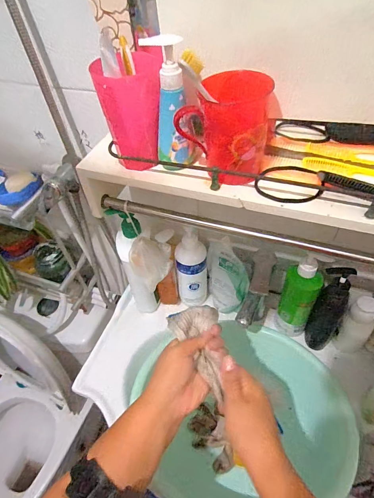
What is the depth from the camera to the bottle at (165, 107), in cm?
37.5
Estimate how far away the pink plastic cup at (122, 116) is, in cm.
40.0
